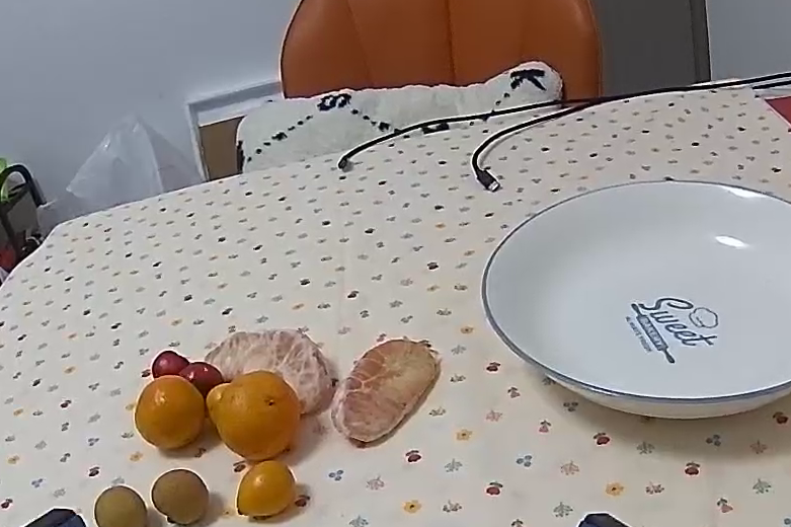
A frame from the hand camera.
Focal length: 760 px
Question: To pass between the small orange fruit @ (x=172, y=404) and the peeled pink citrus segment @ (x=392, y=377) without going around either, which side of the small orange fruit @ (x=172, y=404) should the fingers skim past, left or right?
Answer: Right.

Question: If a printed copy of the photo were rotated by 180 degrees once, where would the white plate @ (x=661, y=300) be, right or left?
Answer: Left.

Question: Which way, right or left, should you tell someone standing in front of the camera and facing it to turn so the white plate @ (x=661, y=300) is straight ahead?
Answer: Left.

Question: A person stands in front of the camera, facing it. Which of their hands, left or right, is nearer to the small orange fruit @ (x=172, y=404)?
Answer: Right.

